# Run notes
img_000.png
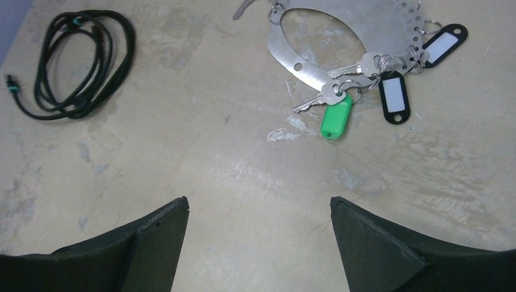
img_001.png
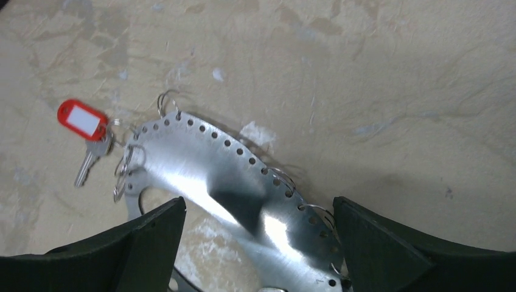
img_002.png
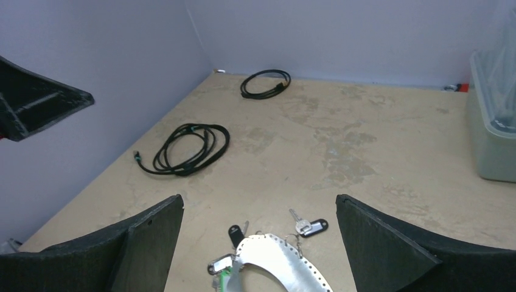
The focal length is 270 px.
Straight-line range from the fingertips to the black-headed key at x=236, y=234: 0.327 meters.
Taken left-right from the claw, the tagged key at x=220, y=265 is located 0.066 meters to the left.
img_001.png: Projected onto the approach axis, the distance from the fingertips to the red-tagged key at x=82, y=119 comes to 0.070 meters.
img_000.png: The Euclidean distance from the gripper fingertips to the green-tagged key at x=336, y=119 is 0.134 meters.
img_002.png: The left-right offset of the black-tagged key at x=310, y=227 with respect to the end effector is 0.079 meters to the right.
